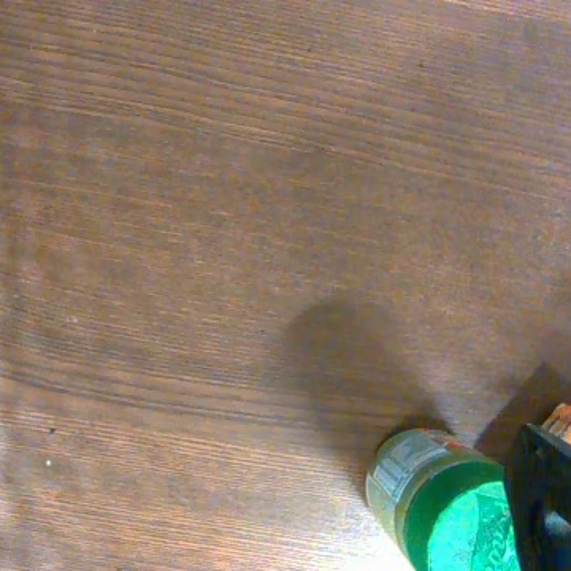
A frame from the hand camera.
> What's the offset between my fingertips and the green jar located at x=456, y=511, per axis of my own frame?
A. right: 4.1 in, then up: 4.5 in, then forward: 3.4 in B. left: 4.1 in, then down: 4.5 in, then forward: 3.4 in C. left: 4.1 in, then up: 4.5 in, then forward: 3.4 in D. right: 4.1 in, then down: 4.5 in, then forward: 3.4 in
D. right: 4.1 in, then down: 4.5 in, then forward: 3.4 in
